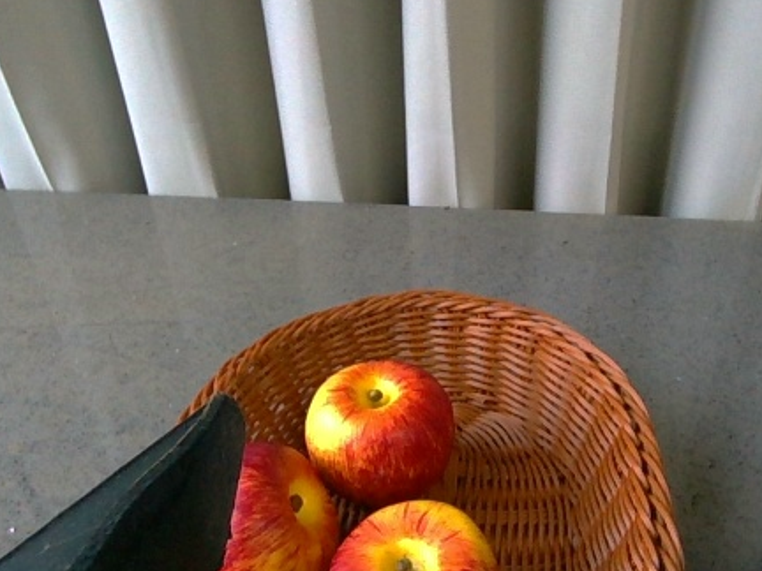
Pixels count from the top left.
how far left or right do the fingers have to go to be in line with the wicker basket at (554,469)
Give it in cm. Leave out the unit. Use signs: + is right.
4.5
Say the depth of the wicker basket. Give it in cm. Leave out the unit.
38.7
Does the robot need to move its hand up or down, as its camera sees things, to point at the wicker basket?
down
